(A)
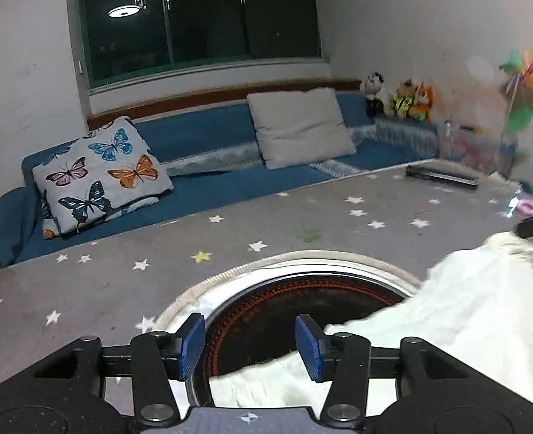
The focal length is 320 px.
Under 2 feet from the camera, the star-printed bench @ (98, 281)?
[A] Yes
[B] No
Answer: [A]
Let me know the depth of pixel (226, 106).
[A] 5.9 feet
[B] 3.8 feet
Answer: [A]
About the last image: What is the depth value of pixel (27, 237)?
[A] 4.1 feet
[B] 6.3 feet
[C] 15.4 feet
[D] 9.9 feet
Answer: [A]
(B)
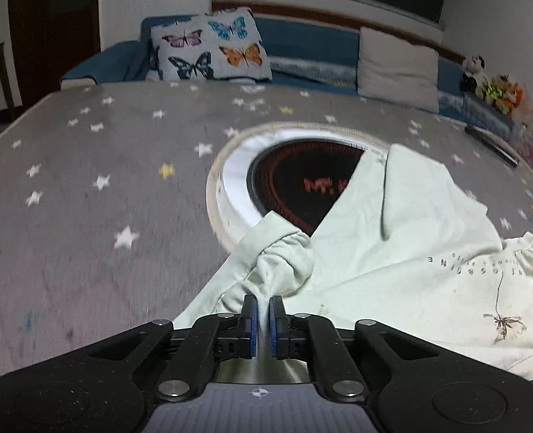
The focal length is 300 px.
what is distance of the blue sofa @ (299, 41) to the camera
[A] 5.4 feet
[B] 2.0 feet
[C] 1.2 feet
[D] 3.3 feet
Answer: [A]
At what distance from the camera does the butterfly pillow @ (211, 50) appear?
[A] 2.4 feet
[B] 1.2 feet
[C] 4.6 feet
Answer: [C]
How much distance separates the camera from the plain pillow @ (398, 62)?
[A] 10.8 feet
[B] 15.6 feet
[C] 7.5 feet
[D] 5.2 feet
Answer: [D]
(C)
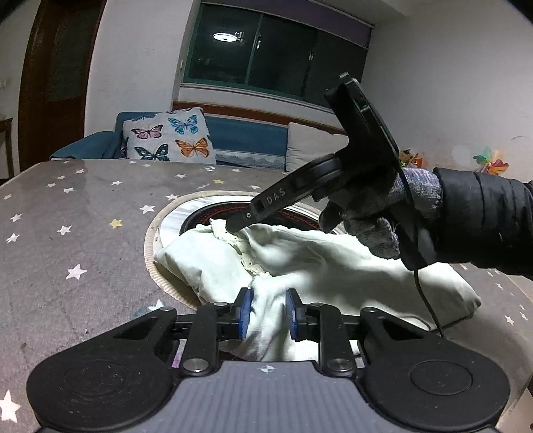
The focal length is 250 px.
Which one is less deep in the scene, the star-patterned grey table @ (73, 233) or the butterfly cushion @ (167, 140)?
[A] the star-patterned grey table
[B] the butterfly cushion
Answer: [A]
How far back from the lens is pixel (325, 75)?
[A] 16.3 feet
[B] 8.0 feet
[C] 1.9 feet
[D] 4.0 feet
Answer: [B]
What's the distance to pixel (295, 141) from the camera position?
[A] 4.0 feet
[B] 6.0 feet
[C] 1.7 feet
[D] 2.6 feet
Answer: [B]
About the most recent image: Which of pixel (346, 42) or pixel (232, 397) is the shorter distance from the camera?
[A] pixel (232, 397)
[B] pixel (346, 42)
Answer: [A]
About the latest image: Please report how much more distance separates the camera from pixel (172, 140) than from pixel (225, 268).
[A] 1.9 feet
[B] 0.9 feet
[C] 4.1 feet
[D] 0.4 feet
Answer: [C]
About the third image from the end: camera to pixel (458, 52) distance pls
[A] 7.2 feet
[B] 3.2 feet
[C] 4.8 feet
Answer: [C]
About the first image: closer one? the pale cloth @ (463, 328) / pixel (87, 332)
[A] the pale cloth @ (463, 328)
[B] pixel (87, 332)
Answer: [A]
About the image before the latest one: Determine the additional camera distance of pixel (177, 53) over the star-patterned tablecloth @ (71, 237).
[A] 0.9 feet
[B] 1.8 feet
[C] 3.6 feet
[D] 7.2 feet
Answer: [C]
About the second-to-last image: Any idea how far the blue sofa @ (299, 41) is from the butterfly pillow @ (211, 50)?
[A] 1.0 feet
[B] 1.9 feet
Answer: [B]
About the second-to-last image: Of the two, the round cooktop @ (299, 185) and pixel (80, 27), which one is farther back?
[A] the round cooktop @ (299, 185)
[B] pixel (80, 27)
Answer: [B]
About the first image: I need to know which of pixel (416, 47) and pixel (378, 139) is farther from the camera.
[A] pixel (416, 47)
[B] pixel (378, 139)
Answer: [B]
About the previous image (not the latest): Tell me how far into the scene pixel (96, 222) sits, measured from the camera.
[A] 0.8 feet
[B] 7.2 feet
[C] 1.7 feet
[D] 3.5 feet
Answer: [A]
